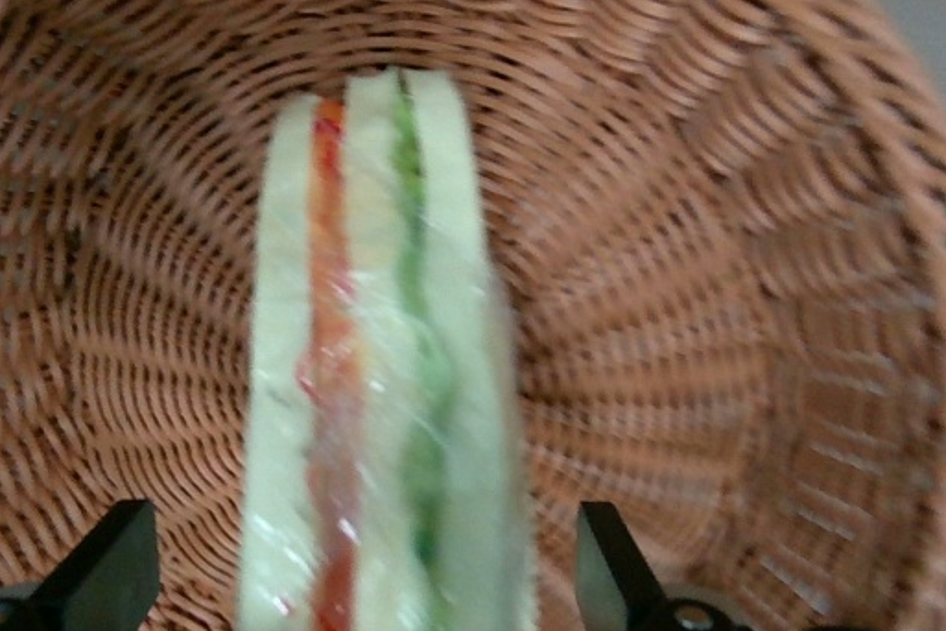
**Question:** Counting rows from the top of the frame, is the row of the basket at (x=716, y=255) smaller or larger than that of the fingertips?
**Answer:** The row number is smaller for the basket at (x=716, y=255).

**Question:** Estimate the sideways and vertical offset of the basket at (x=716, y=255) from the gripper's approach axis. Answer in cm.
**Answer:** It's 9.1 cm to the right and 5.4 cm up in the gripper's frame.

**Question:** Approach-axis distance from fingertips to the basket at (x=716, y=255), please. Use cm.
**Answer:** I'd say 3.9 cm.

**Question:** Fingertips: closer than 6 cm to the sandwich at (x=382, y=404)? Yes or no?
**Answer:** yes

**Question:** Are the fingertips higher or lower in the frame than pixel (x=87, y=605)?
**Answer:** In the frame, the fingertips appear higher than pixel (x=87, y=605).

